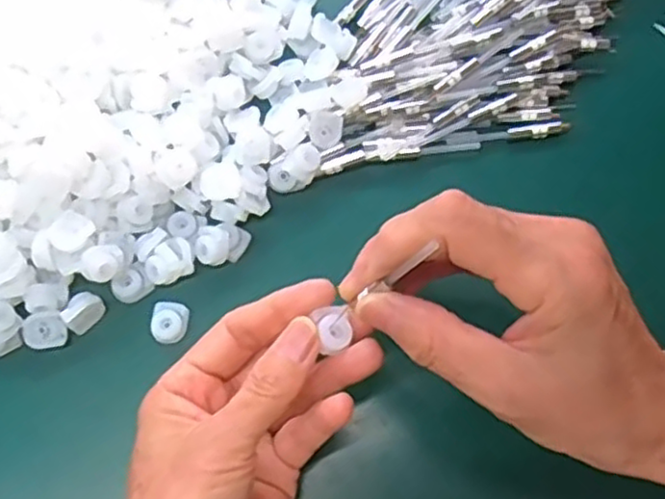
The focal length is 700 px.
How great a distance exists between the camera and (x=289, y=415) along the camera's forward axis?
290 mm

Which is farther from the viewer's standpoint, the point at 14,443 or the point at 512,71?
the point at 512,71

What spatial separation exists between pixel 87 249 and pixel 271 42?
0.139 meters

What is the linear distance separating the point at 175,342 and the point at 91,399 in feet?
0.157

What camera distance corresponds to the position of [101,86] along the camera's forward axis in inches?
13.31

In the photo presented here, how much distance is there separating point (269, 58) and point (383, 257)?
0.570 ft

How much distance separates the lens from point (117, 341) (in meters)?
0.333

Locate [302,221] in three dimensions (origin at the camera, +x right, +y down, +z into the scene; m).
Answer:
(-0.015, -0.014, 0.350)

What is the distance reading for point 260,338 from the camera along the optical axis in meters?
0.286

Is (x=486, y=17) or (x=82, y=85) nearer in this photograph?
(x=82, y=85)

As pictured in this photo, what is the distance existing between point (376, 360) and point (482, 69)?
0.182 metres

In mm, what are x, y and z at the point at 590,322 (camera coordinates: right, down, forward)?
(80, 22, 215)

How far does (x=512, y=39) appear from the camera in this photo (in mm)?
370

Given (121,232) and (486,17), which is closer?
(121,232)

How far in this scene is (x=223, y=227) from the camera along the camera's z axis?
1.109ft

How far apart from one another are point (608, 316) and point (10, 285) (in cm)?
25.3

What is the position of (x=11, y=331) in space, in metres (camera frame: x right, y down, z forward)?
(-0.146, 0.037, 0.323)

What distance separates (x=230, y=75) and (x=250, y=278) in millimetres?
103

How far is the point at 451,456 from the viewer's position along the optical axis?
0.314 metres

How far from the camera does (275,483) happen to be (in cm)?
28.5

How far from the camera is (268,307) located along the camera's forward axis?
28.0 centimetres
